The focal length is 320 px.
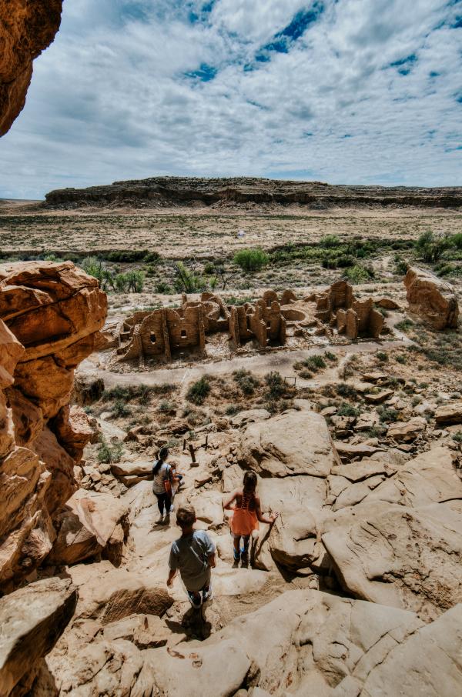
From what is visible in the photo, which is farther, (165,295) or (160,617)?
(165,295)

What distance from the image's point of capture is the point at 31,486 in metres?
4.59

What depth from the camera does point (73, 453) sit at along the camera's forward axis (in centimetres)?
809

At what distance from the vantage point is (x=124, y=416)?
55.4 feet

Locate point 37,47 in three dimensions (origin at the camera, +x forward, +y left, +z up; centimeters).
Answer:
(546, 326, 507)

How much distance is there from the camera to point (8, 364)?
4.68 metres

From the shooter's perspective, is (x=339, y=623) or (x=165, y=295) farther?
(x=165, y=295)

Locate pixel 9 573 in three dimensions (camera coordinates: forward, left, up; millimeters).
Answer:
(3994, 2727, -2774)

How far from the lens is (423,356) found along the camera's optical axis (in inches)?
845

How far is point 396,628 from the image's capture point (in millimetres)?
3654

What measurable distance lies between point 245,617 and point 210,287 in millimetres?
36503

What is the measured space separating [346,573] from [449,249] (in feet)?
207

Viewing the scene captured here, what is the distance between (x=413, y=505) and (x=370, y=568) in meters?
2.34

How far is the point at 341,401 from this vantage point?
1683cm

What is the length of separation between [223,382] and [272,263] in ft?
122

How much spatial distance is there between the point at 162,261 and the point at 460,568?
170 feet

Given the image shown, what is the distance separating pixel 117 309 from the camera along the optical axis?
3117 centimetres

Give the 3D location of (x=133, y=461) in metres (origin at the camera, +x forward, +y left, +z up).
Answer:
(11.52, 3.46, -4.03)

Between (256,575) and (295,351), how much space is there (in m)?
17.7

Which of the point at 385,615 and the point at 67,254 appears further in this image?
the point at 67,254

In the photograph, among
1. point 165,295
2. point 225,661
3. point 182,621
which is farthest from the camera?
point 165,295

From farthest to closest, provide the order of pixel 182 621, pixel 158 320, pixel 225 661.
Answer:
1. pixel 158 320
2. pixel 182 621
3. pixel 225 661

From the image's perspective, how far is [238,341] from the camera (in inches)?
911
